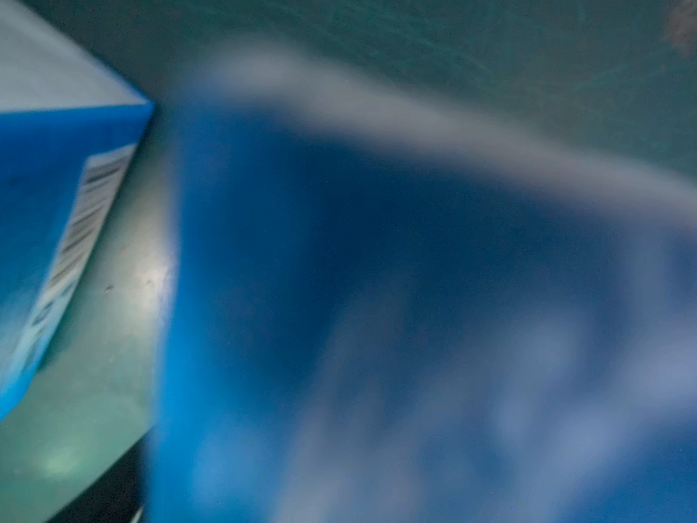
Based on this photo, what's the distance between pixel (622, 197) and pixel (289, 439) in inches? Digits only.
6.5
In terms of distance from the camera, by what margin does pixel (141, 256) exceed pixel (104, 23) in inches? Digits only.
1.1
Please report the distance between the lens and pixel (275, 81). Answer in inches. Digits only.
3.3
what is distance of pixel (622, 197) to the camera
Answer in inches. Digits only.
4.5
